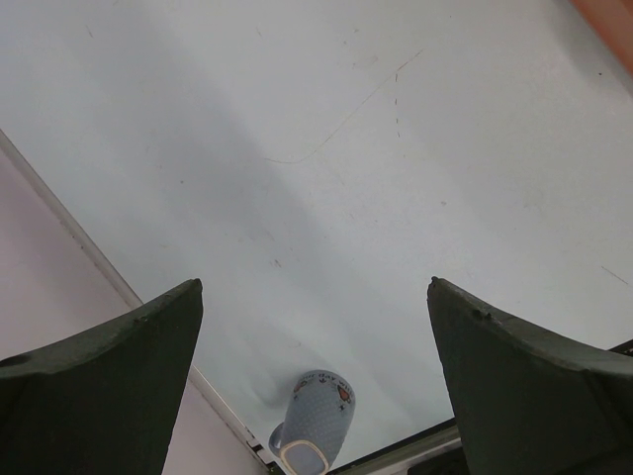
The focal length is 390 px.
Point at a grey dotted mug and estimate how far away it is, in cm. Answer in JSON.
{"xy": [309, 439], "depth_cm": 34.3}
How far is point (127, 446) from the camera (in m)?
0.090
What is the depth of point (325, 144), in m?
0.350
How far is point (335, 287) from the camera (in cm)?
38.6
